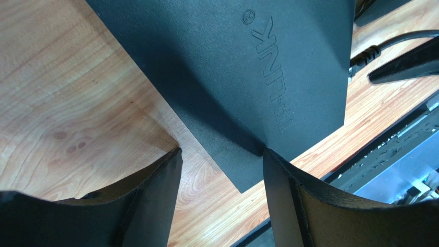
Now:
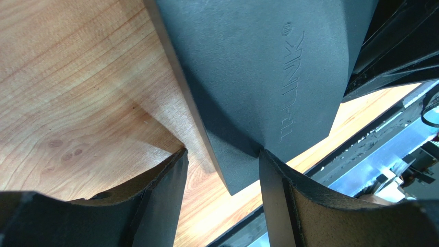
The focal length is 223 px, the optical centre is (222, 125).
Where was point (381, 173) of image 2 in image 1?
[412, 186]
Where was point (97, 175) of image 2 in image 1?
[101, 169]
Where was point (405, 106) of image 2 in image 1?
[430, 109]
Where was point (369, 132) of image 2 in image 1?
[389, 137]
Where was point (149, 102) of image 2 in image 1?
[147, 97]
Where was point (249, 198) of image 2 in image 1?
[260, 204]
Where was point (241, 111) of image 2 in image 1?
[234, 104]
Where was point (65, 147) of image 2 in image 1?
[69, 139]
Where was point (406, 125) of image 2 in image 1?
[433, 130]
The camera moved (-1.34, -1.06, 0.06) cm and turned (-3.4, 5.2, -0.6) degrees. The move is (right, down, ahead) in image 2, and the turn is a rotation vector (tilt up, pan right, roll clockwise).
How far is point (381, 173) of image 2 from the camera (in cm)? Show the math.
Same point in image 1: (412, 186)
Lens distortion: small
With the camera's turn undone = (412, 186) rotated by (3.4, -5.2, 0.6) degrees = (377, 170)
Parallax in x = 377 - 381 = -4 px, too small to triangulate
Depth by eye ~ 74.7 cm
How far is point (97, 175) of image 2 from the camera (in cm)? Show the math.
Same point in image 1: (101, 169)
Lens distortion: small
With the camera's turn undone = (101, 169) rotated by (3.4, -5.2, 0.6) degrees = (74, 156)
Parallax in x = 74 - 97 = -23 px
Pixels from centre = 74 - 222 = -148 px
Depth = (focal length * move right - pixels from centre * move ahead) / parallax = (223 * (-1.34) - (-148) * 0.06) / (-23) = (-298.82 - (-8.88)) / (-23) = -289.94 / (-23) = 12.6 cm
